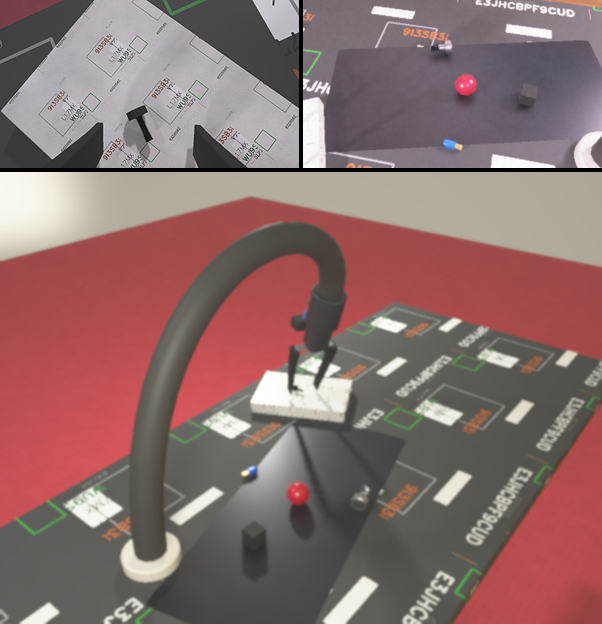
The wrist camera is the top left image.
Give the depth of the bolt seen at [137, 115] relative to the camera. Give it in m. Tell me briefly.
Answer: Somewhere near 0.135 m.
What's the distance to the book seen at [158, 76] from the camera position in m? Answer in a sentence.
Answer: Its depth is about 0.152 m.
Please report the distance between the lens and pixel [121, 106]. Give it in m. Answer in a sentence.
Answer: It's about 0.151 m away.
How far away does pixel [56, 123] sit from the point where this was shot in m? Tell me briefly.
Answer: Roughly 0.153 m from the viewpoint.
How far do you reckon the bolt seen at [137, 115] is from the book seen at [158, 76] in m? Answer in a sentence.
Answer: It's about 0.035 m.
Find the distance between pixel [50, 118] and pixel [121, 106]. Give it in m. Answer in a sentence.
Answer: It's about 0.055 m.
